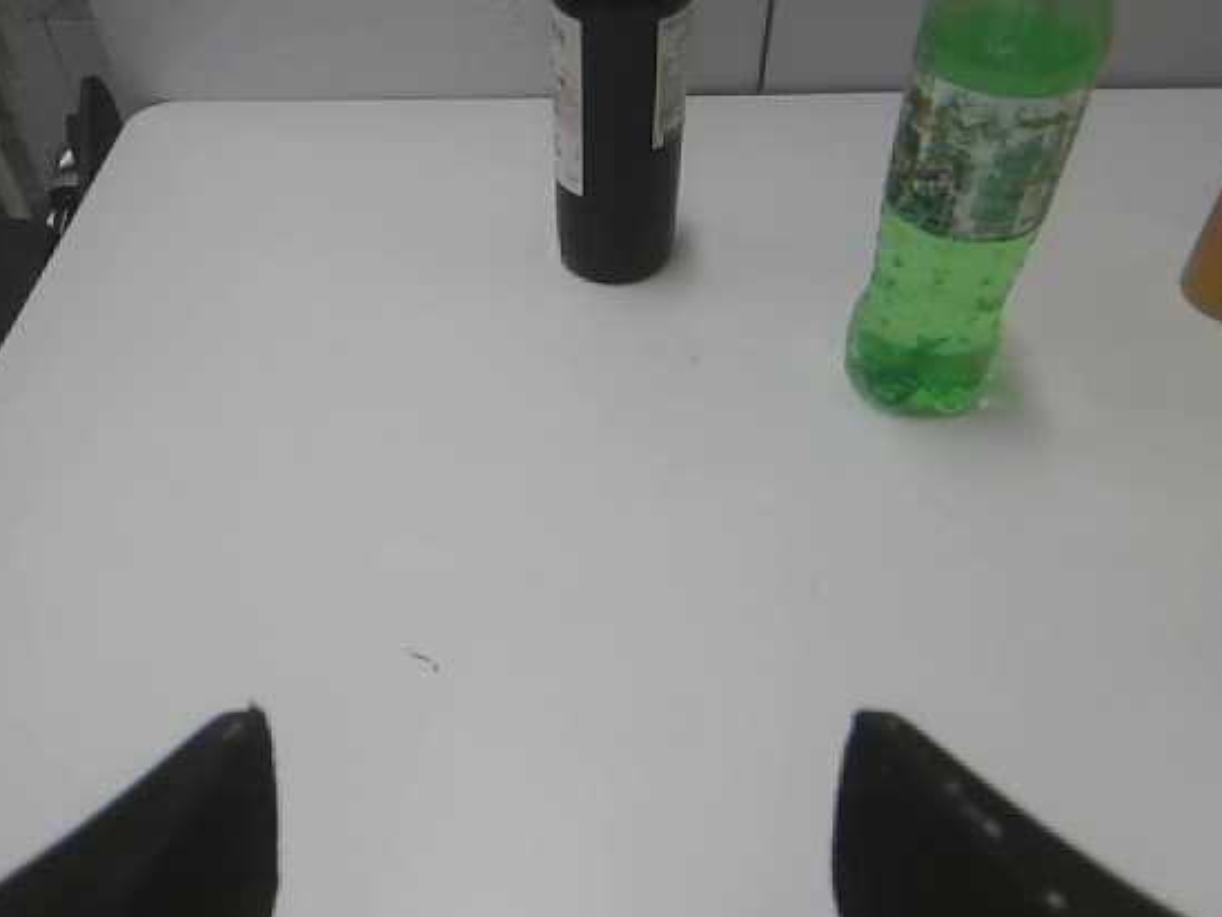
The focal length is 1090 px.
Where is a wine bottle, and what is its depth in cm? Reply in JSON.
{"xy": [619, 134], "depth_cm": 46.1}
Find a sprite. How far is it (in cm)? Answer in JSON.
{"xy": [960, 212], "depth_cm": 38.4}
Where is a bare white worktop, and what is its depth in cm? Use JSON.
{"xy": [484, 559], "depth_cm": 40.3}
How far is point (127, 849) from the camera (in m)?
0.088
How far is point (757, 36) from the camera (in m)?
0.608
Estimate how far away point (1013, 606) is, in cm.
38.9
